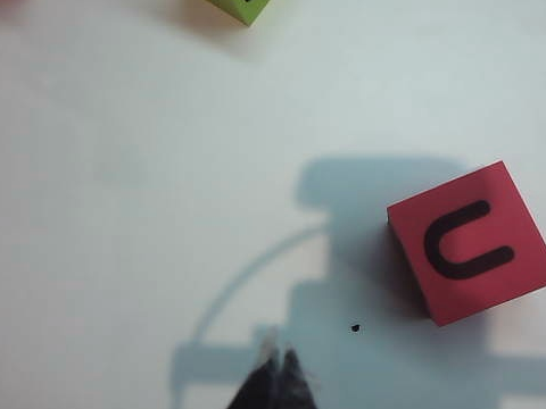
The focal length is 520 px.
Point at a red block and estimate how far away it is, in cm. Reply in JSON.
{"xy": [476, 252], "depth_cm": 19.9}
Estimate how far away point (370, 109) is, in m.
0.270
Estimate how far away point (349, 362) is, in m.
0.242
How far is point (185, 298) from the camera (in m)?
0.259
